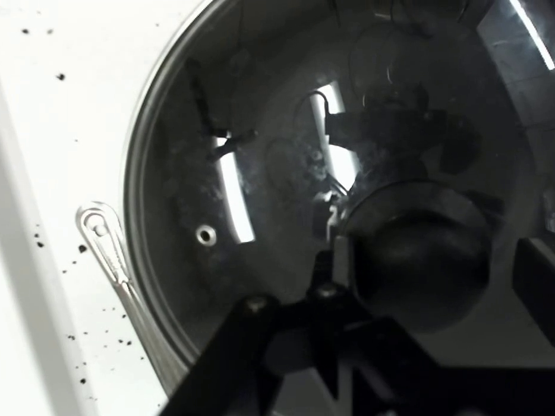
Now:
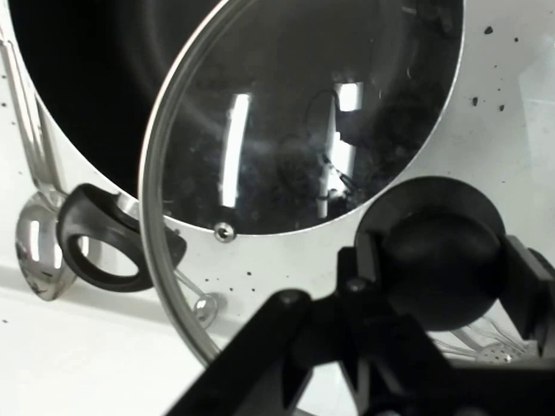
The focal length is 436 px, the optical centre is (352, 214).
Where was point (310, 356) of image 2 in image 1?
on the gripper
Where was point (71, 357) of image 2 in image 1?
out of view
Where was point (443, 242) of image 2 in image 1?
moved
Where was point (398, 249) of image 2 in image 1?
moved
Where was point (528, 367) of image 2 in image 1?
on the gripper
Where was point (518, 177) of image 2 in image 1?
out of view
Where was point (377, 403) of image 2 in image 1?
on the gripper
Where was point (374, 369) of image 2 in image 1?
on the gripper
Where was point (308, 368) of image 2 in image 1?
on the gripper
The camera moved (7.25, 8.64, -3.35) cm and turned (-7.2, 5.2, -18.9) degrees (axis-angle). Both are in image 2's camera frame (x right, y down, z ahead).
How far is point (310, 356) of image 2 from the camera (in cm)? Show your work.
Match in image 1: it moves with the camera, so can't triangulate
Estimated depth ≈ 11.8 cm
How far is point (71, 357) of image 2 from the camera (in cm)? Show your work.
Match in image 1: out of view, so can't triangulate
Estimated depth ≈ 47.8 cm
